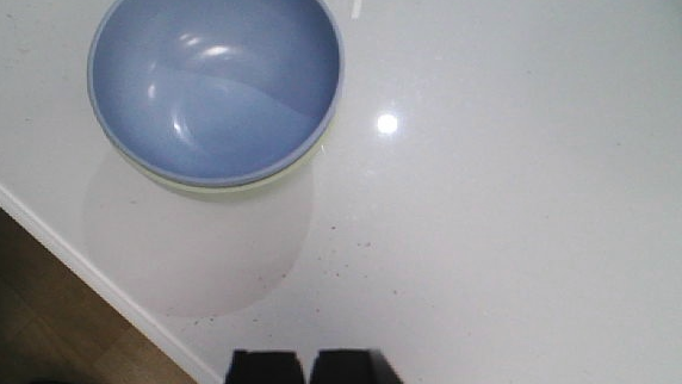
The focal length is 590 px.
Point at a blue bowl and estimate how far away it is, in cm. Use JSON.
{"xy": [217, 59], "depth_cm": 36.7}
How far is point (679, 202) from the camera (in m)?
0.369
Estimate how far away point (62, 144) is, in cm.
37.1
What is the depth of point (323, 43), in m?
0.328
